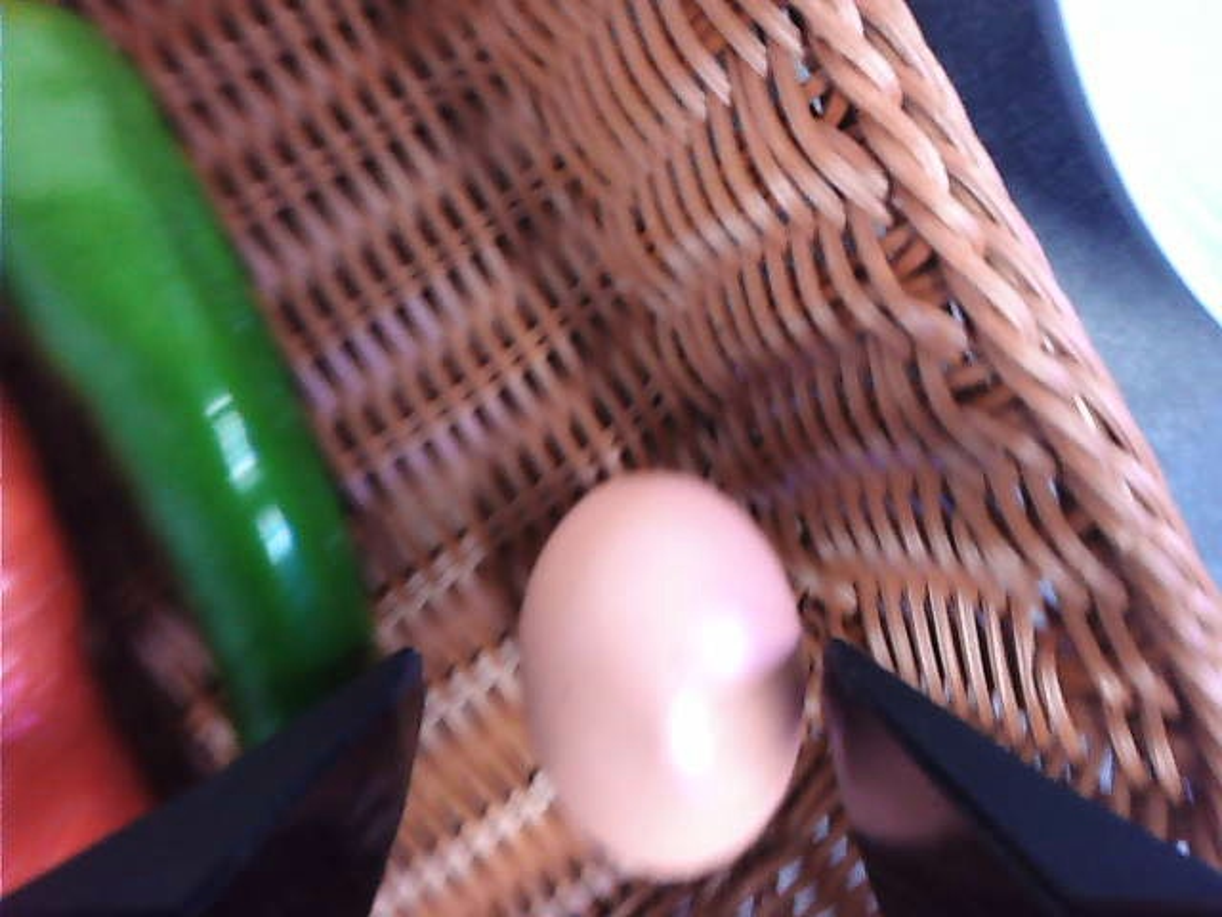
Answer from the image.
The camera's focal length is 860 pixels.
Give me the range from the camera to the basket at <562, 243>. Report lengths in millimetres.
154

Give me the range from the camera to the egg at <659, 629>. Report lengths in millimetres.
122

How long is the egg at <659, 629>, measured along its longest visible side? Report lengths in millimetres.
61

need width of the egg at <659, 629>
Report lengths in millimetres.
43

